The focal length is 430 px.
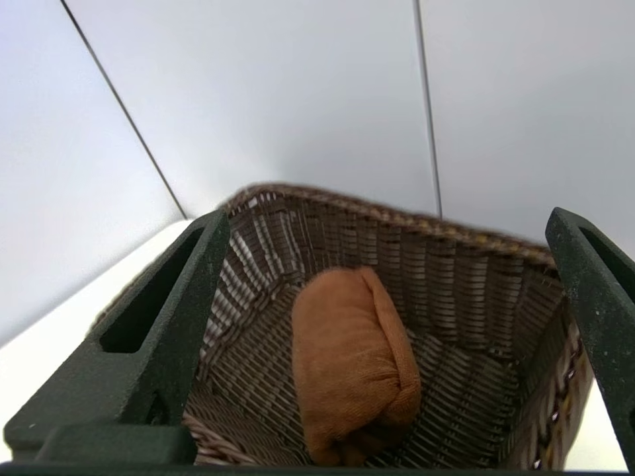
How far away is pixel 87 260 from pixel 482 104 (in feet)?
1.614

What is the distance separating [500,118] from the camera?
222mm

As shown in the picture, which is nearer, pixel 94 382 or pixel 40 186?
pixel 94 382

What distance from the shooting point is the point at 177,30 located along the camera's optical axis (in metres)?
0.361

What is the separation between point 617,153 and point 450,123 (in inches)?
3.43

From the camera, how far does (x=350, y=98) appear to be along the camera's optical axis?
0.285 metres

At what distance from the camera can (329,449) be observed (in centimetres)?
25.2

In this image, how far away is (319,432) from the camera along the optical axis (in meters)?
0.253

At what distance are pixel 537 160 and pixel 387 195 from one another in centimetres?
11.9

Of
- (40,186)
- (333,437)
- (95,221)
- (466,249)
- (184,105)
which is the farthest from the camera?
(95,221)

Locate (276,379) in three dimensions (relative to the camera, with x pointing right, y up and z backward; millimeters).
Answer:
(-32, -113, -345)

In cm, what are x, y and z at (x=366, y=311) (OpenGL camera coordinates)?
(3.4, -5.0, -29.2)

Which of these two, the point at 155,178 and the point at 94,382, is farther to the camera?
the point at 155,178

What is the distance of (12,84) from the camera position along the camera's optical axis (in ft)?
1.430

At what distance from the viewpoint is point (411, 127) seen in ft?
0.872

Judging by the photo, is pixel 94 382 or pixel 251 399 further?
pixel 251 399

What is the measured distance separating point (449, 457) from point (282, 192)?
0.245m

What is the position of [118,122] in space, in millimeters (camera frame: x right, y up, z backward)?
(-229, 133, -513)

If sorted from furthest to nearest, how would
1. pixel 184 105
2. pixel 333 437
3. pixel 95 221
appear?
pixel 95 221
pixel 184 105
pixel 333 437

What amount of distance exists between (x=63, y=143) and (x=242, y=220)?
0.793 ft

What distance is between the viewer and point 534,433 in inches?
7.02

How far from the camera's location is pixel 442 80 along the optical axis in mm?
231

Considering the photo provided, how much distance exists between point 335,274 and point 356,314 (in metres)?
0.046
